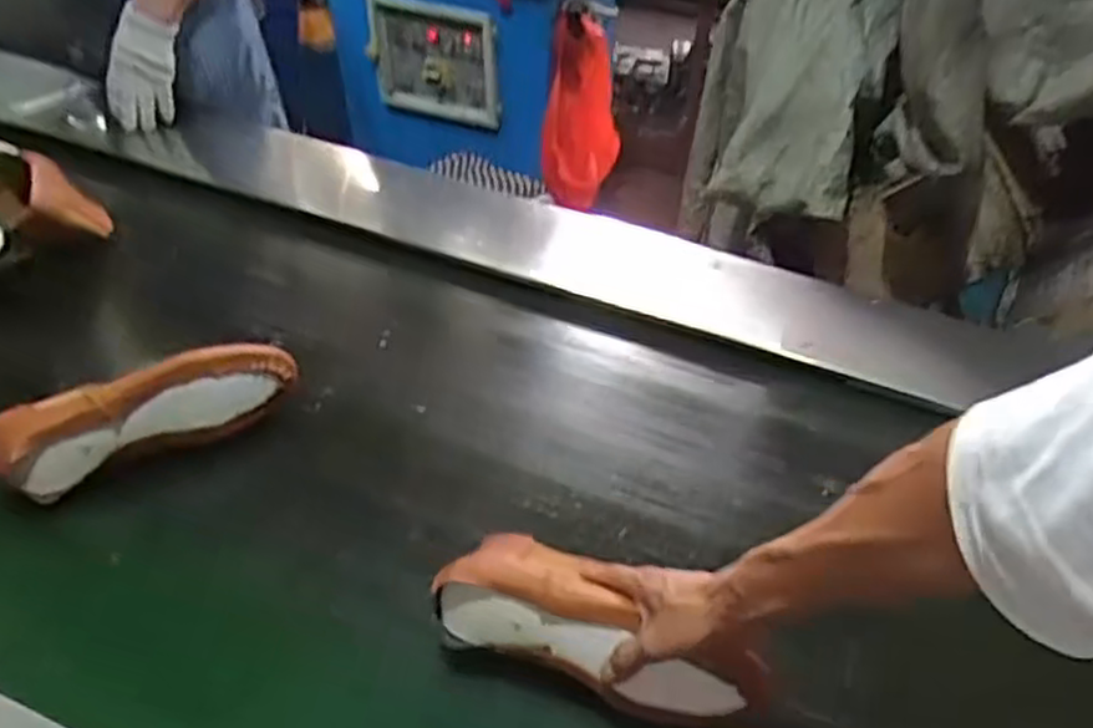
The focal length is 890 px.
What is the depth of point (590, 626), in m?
0.694
